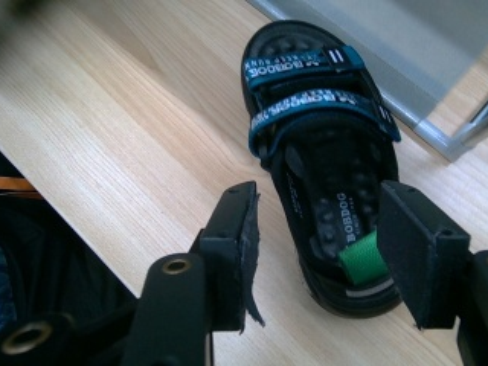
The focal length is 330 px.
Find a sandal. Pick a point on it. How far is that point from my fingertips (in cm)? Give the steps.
Where the fingertips would meet: at (316, 202), depth ~ 11.2 cm
Sandal: at (305, 61), depth ~ 18.4 cm
Ahead = object depth - fingertip depth = 18.4 - 11.2 = 7.2 cm
Right of the fingertips ~ 0.0 cm
Down from the fingertips ~ -7.4 cm
Total distance = sqrt(ahead**2 + right**2 + down**2) = sqrt(7.2**2 + 0.0**2 + (-7.4)**2) = 10.3 cm
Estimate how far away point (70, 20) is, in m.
0.261
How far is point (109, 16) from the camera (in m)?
0.261
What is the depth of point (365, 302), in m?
0.175
